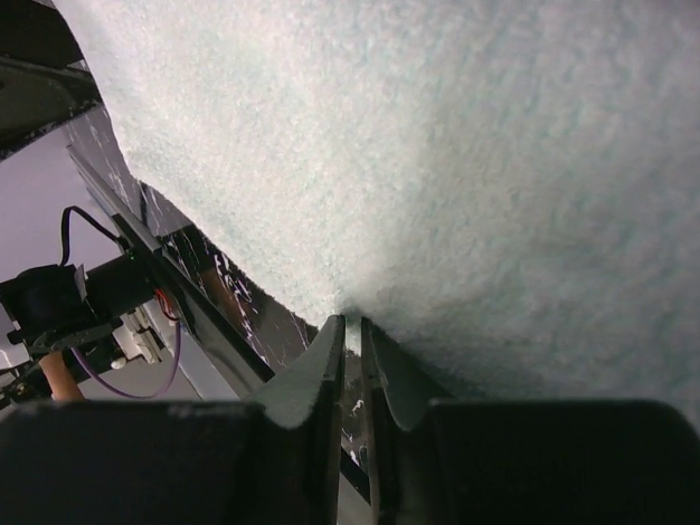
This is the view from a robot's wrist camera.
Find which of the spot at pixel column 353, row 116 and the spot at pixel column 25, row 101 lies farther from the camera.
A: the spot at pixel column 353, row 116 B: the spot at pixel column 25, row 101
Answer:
B
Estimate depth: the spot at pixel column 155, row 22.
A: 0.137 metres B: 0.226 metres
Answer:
A
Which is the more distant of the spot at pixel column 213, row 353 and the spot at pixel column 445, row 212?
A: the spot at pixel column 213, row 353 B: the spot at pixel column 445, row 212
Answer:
A
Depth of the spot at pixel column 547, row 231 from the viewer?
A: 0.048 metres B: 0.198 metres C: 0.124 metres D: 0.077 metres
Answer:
D
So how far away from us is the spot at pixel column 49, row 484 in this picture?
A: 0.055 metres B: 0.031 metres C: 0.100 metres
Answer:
B
